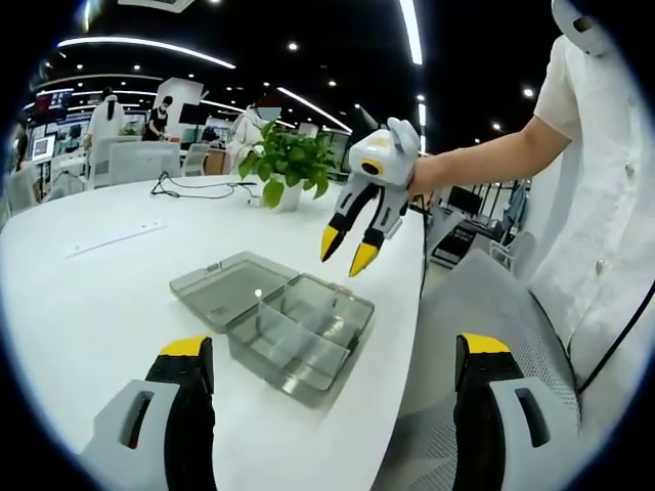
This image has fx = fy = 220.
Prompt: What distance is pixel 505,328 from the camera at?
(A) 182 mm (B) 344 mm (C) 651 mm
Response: (A) 182 mm

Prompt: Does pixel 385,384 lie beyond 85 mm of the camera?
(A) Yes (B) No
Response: (A) Yes

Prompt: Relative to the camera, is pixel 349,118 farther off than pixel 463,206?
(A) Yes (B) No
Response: (A) Yes

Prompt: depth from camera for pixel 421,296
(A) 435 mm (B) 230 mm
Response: (A) 435 mm

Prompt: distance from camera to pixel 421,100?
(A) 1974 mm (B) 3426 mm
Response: (B) 3426 mm

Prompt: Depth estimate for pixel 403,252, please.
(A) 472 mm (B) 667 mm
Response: (B) 667 mm

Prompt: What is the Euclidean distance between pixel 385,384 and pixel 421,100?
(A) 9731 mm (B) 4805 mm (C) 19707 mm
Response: (B) 4805 mm

